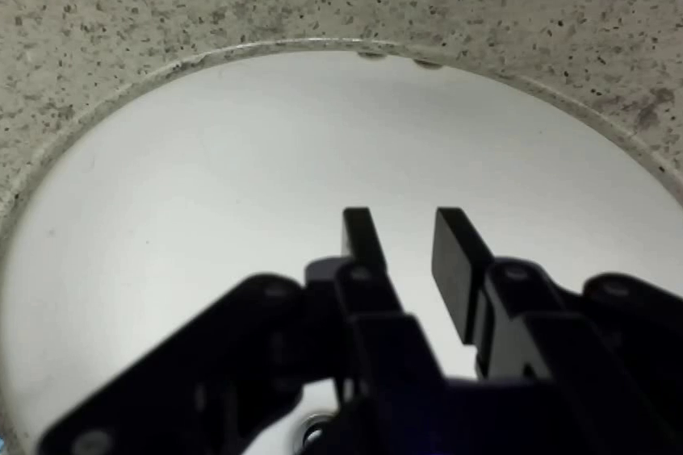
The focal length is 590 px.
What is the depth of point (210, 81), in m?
0.318
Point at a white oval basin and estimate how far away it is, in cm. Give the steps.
Pixel: (193, 198)
Edge pixels: (2, 280), (640, 167)
Apparent size = √((640 - 2)² + (280 - 167)²) = 648 px
True size ≈ 35.2 cm
Depth = focal length × true size / apparent size = 590 × 35.2 / 648 = 32.0 cm
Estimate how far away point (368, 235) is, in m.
0.150
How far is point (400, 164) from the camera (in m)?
0.311
